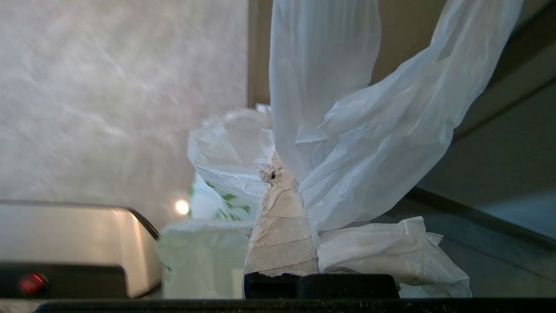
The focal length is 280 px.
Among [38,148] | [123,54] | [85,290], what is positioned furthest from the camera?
[123,54]

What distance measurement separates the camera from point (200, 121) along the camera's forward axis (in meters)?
0.873

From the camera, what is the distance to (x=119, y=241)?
1.553 feet

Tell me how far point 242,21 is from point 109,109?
558 millimetres

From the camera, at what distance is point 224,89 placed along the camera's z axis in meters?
0.922

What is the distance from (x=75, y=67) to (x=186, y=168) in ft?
1.654

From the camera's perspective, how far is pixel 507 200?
0.698m

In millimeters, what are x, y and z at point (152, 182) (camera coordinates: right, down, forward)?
(-351, 71, 781)

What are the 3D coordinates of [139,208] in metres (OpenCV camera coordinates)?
(-0.374, 0.138, 0.753)

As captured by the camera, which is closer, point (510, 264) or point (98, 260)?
point (98, 260)

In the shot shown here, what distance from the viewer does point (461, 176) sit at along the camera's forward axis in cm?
66.0

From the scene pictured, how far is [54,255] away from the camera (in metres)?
0.455

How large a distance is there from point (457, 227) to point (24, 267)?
1.037 m

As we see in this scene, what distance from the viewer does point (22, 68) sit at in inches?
34.03

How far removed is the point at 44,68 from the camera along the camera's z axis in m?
0.872

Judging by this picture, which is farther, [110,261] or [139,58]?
[139,58]

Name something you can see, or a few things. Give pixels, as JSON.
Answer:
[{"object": "trash bag", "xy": [369, 144]}]

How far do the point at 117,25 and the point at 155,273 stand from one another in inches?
35.21
